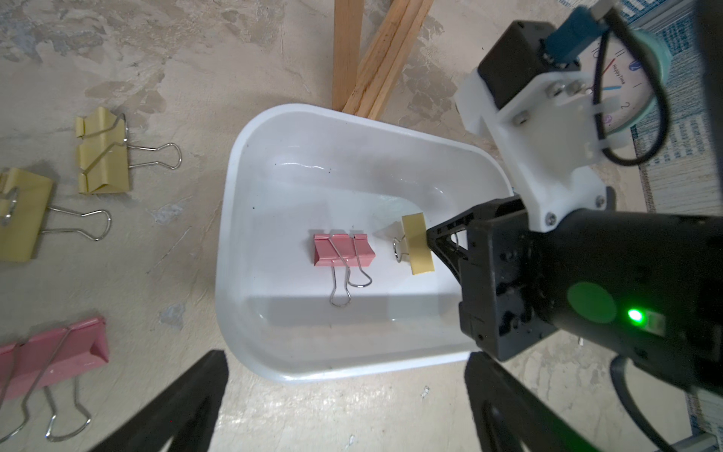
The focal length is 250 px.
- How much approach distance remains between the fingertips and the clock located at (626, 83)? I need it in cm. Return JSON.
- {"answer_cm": 27.0}
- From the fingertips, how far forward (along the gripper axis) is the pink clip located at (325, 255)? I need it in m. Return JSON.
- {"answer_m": 0.110}
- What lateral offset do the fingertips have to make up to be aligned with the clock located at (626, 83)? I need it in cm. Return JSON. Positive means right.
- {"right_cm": 32.7}
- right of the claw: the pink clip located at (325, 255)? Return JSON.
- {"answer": false}
